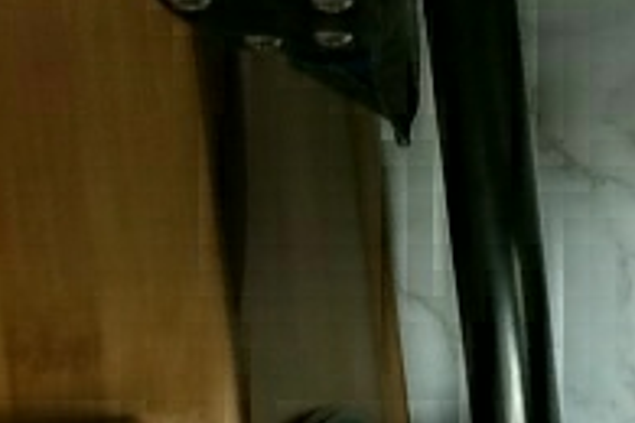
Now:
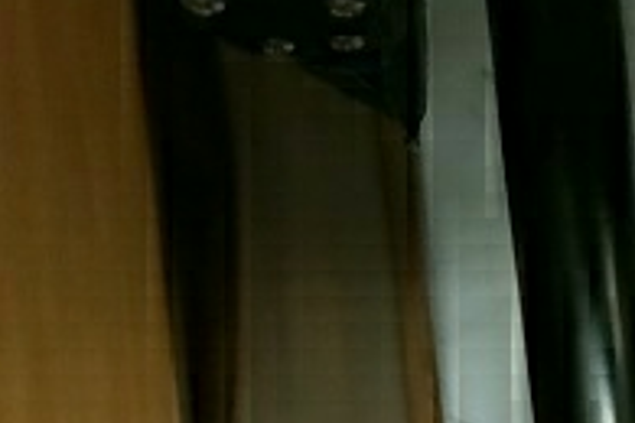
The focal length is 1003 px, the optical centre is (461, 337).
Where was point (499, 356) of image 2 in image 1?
[437, 240]
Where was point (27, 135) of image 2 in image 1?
[113, 45]
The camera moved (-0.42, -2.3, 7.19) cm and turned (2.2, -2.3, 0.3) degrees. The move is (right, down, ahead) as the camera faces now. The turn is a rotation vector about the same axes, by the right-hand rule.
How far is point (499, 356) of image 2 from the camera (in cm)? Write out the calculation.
Match in image 1: (437, 240)
Lens distortion: small
Corrected for the turn = (437, 240) rotated by (-2.2, 2.3, -0.3) degrees = (477, 279)
Shift in y = 279 - 356 = -77 px
Pixels from centre = 279 - 337 = -58 px
Depth = (focal length * move down - pixels from centre * move ahead) / shift = (1003 * (-2.3) - (-58) * 7.19) / (-77) = (-2306.9 - (-417.02)) / (-77) = -1889.88 / (-77) = 24.5 cm
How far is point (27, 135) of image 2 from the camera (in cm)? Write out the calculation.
Match in image 1: (113, 45)
Lens distortion: small
Corrected for the turn = (113, 45) rotated by (-2.2, 2.3, -0.3) degrees = (159, 91)
Shift in x = 159 - 27 = 132 px
Pixels from centre = 159 - 461 = -302 px
Depth = (focal length * move right - pixels from centre * move ahead) / shift = (1003 * (-0.42) - (-302) * 7.19) / 132 = (-421.26 - (-2171.38)) / 132 = 1750.12 / 132 = 13.3 cm
